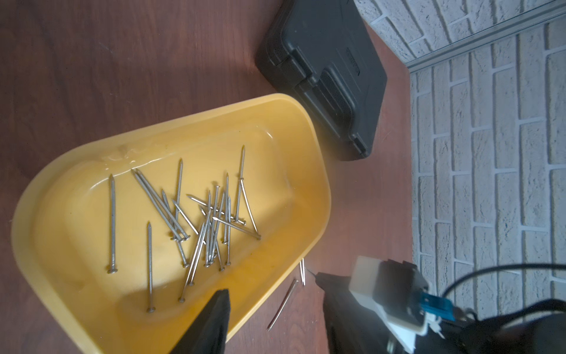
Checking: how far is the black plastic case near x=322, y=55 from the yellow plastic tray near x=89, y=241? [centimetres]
roughly 30.0 cm
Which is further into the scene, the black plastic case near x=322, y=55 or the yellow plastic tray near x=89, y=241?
the black plastic case
